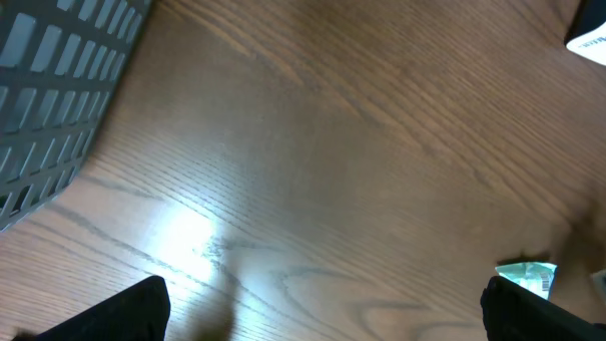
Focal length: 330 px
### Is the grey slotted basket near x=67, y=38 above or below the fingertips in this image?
above

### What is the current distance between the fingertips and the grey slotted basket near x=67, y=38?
21.4 cm

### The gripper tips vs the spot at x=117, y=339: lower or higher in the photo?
higher

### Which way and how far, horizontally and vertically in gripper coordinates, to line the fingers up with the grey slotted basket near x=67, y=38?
left by 15.1 cm, up by 6.4 cm

